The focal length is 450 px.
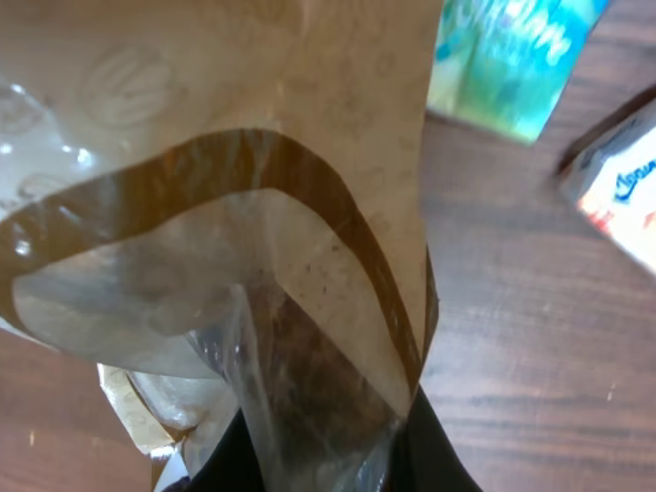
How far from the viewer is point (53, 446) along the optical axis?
1.090ft

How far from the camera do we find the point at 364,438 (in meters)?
0.068

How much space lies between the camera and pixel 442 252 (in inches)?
8.17

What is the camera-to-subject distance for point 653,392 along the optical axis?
0.216 metres

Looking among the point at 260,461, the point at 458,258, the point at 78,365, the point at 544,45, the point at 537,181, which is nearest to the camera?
the point at 260,461

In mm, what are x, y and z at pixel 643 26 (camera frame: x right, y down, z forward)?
(111, -77, 159)

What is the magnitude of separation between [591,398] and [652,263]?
9.3cm

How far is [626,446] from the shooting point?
23.1cm

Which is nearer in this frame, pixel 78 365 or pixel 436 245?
pixel 436 245

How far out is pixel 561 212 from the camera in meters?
0.190

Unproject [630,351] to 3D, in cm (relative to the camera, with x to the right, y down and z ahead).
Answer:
(14.0, 4.9, 20.9)

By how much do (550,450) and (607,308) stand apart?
0.091 meters

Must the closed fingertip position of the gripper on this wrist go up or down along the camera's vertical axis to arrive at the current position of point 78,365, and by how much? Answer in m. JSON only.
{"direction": "down", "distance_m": 0.046}

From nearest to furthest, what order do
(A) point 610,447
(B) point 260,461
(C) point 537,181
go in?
(B) point 260,461
(C) point 537,181
(A) point 610,447

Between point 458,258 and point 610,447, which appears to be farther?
point 610,447

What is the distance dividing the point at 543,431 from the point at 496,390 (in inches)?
1.40

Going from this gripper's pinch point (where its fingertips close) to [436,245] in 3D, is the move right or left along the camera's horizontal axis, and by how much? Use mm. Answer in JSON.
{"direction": "right", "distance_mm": 54}

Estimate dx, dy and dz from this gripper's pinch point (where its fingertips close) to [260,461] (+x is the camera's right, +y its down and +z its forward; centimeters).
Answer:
(-0.5, -0.3, -3.2)

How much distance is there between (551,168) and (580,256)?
0.042 m

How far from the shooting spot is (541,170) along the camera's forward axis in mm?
185

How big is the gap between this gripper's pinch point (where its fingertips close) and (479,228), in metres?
0.133

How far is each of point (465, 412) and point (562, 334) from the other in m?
0.067

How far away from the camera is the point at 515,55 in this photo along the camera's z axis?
145 mm

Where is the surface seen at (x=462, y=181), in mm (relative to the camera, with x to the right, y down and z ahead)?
(58, -28, 193)

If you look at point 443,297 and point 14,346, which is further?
point 14,346

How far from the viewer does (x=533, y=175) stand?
0.186 metres

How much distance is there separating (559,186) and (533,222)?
1.8cm
